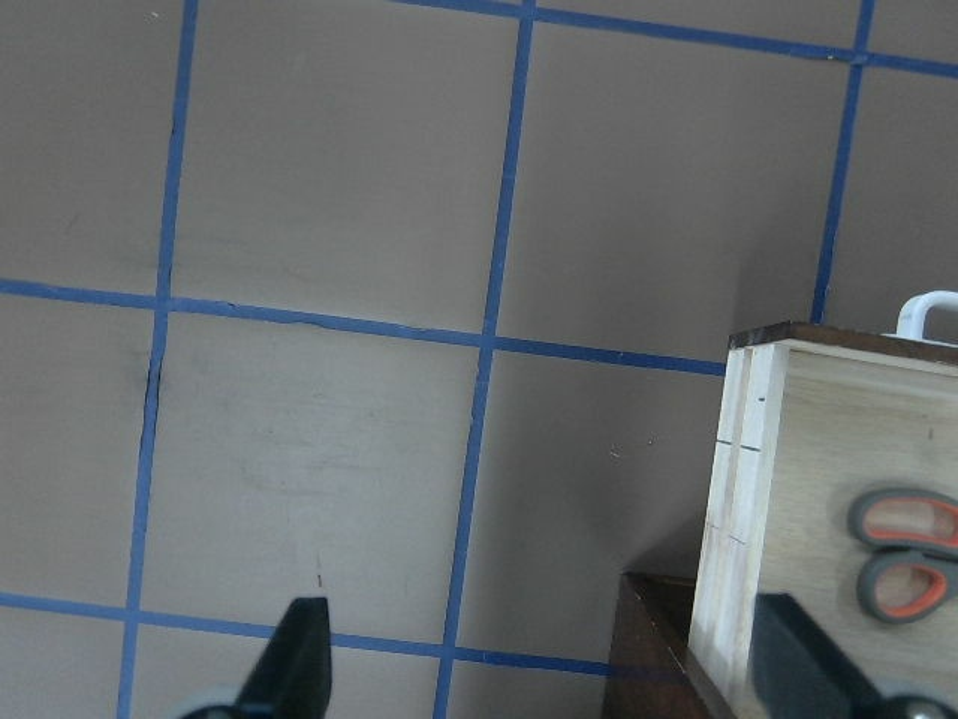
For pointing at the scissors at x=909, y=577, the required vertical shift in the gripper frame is down.
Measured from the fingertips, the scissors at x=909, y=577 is 347 millimeters away.
